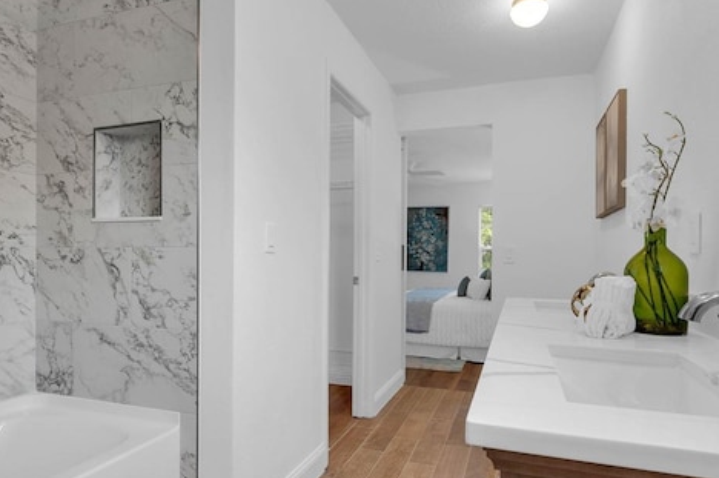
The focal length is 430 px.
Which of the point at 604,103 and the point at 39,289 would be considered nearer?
the point at 39,289

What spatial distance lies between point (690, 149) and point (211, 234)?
1.61 metres

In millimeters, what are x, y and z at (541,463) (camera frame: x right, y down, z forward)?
(223, 275, 494)

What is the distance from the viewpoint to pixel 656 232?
1132 mm

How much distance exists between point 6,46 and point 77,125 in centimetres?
40

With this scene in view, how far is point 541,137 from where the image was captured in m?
3.16

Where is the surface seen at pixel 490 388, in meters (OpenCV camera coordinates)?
(0.21, 0.24, 0.66)

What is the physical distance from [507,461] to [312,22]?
2.17 metres

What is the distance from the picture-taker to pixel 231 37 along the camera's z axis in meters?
1.58

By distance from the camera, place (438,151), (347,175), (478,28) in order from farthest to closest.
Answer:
1. (438,151)
2. (347,175)
3. (478,28)

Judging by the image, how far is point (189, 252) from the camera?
64.3 inches

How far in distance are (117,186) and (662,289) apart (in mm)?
1997

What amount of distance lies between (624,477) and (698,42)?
1.38 metres

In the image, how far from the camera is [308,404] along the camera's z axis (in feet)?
6.72

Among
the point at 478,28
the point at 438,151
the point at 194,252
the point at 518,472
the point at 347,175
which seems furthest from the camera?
the point at 438,151

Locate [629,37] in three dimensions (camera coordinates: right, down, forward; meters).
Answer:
(1.33, -0.99, 2.05)

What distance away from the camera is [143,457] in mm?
1453

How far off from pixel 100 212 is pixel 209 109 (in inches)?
26.6

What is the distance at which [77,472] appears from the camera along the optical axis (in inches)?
49.6

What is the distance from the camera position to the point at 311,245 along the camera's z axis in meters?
2.12

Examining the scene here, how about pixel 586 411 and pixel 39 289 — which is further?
pixel 39 289

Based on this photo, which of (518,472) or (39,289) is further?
(39,289)

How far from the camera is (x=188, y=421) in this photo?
1.60m
